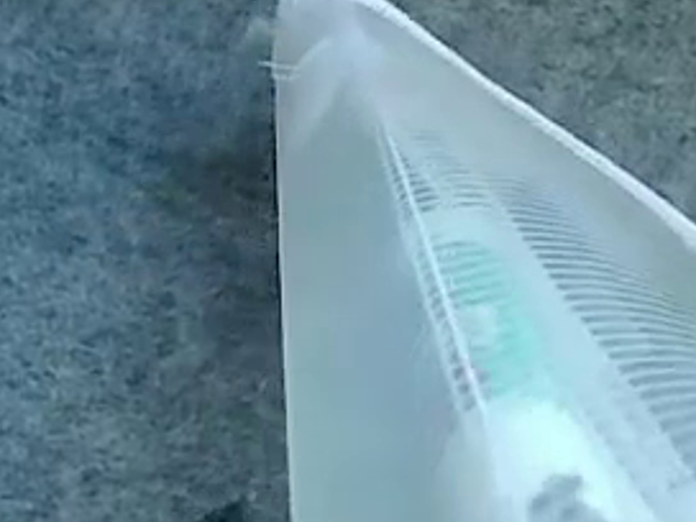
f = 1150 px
distance pixel (687, 16) and pixel (24, 472)
(Unit: millimeters) 195 mm
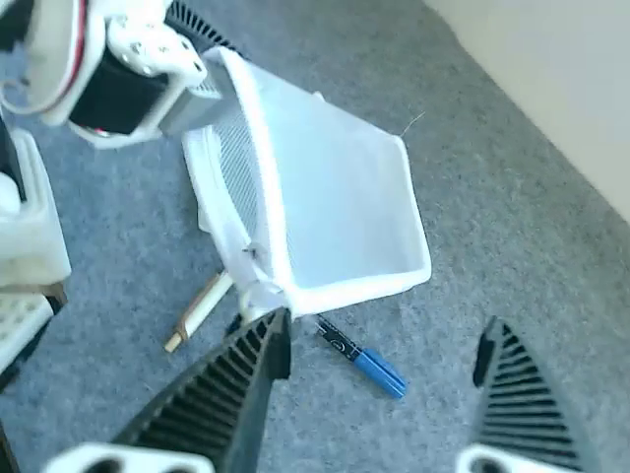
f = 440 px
distance pixel (578, 361) and pixel (143, 396)
(Unit: millimeters) 329 mm
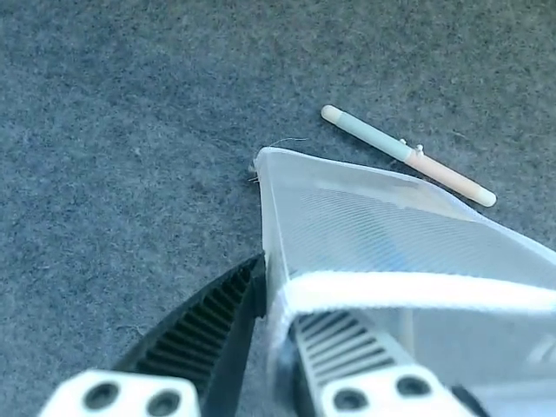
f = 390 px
distance pixel (424, 404) and pixel (67, 214)
(Unit: millimeters) 294 mm
